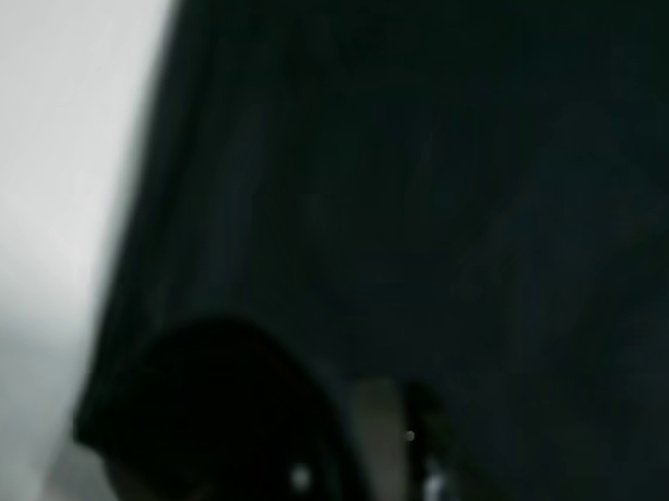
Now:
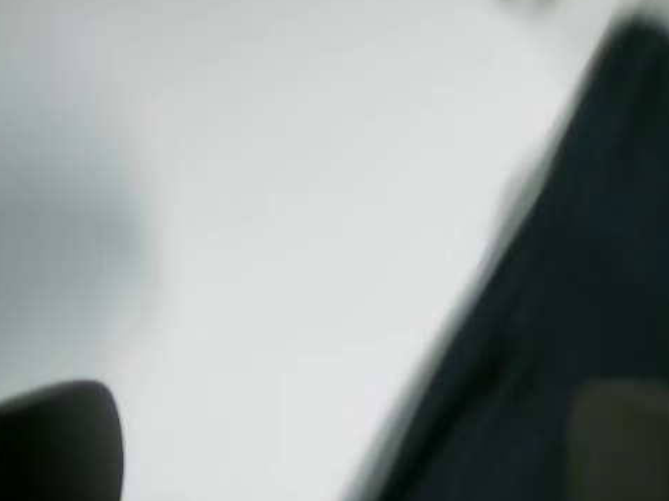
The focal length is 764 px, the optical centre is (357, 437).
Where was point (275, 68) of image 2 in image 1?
out of view
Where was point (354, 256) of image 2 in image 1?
[99, 1]
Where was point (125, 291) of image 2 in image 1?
out of view
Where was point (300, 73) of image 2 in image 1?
out of view
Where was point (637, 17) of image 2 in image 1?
out of view
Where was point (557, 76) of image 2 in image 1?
out of view
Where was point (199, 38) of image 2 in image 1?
out of view
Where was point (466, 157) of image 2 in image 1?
out of view
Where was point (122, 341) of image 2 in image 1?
out of view
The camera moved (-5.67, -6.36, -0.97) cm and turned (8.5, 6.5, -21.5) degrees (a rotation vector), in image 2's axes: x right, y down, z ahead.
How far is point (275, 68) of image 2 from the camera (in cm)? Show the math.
Same point in image 1: out of view, so can't triangulate
Depth by eye: about 27.5 cm
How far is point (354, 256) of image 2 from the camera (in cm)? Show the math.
Same point in image 1: (99, 1)
Lens distortion: small
Corrected for the turn = (99, 1) rotated by (-8.5, -6.5, 21.5) degrees = (177, 53)
Parallax in y = 53 - 256 = -203 px
Pixels from centre = 53 - 437 = -384 px
Depth = (focal length * move down - pixels from centre * move ahead) / parallax = (764 * (-6.36) - (-384) * (-0.97)) / (-203) = (-4859.04 - 372.48) / (-203) = -5231.52 / (-203) = 25.8 cm
